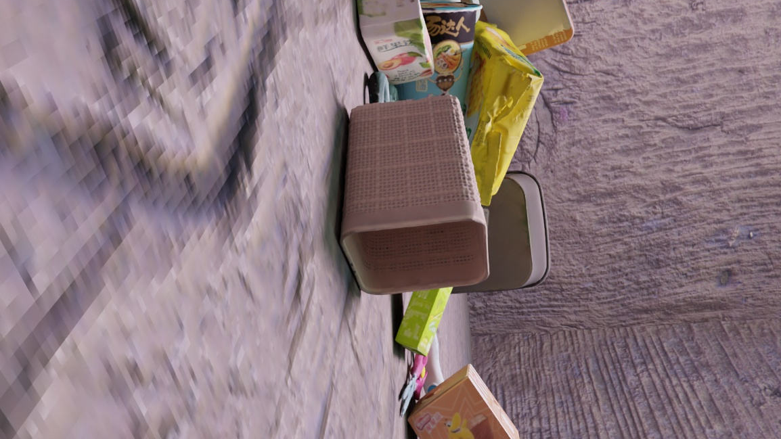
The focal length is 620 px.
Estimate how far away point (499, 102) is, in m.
0.70
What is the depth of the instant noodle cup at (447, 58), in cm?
67.9
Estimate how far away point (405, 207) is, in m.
0.39
